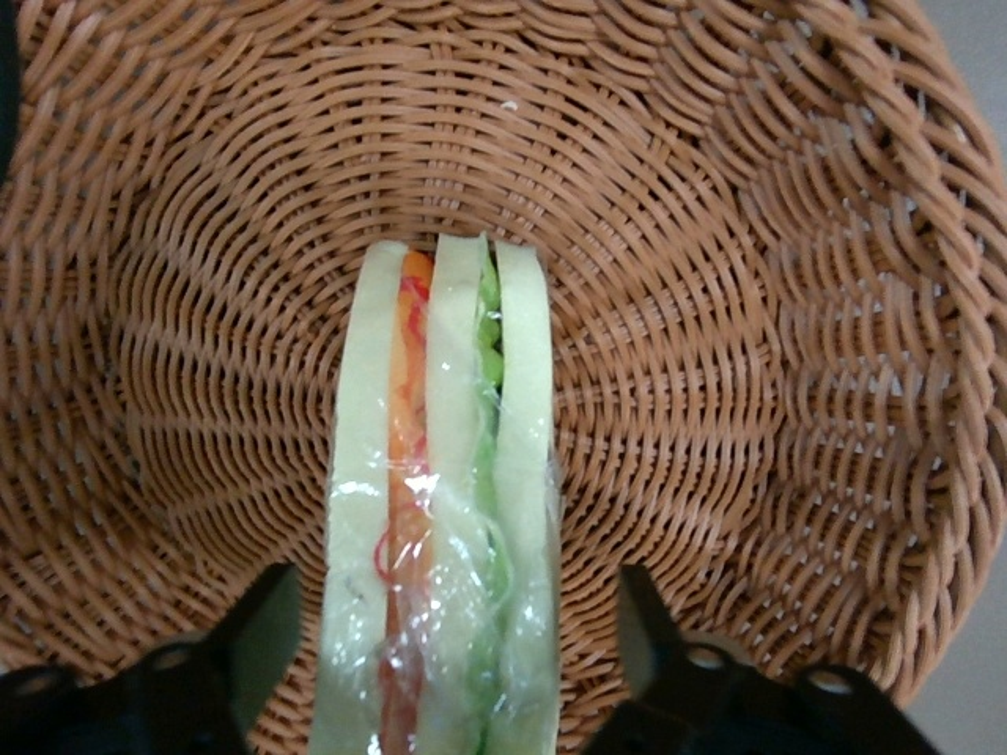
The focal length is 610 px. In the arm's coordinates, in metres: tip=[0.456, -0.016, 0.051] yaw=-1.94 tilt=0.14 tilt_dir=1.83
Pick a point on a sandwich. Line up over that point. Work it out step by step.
Sandwich: pixel (441, 551)
Where the gripper would land: (462, 581)
Error right in the image ≈ 0.003 m
Error up in the image ≈ 0.029 m
Image right, in the arm's axes = (cos(yaw), sin(yaw)) = (cos(-1.94), sin(-1.94)) = (-0.361, -0.933)
Image up, in the arm's axes = (-sin(yaw), cos(yaw)) = (0.933, -0.361)
Move = error right · image right + error up · image up = 0.003 · (-0.361, -0.933) + 0.029 · (0.933, -0.361) = (0.026, -0.013) m
Goal = tip + move = (0.456, -0.016) + (0.026, -0.013) = (0.482, -0.029) m
Distance to move = √(0.026² + (-0.013)²) = 0.029 m
Already lined up (within 0.02 m)? 0.029 ≥ 0.02, so no
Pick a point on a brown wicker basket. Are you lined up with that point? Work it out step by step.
Brown wicker basket: pixel (693, 315)
Where the gripper would land: (462, 581)
Error right in the image ≈ 0.063 m
Error up in the image ≈ 0.066 m
Image right, in the arm's axes = (cos(yaw), sin(yaw)) = (cos(-1.94), sin(-1.94)) = (-0.361, -0.933)
Image up, in the arm's axes = (-sin(yaw), cos(yaw)) = (0.933, -0.361)
Move = error right · image right + error up · image up = 0.063 · (-0.361, -0.933) + 0.066 · (0.933, -0.361) = (0.039, -0.083) m
Goal = tip + move = (0.456, -0.016) + (0.039, -0.083) = (0.495, -0.099) m
Distance to move = √(0.039² + (-0.083)²) = 0.092 m
Lined up (within 0.02 m)? 0.092 ≥ 0.02, so no
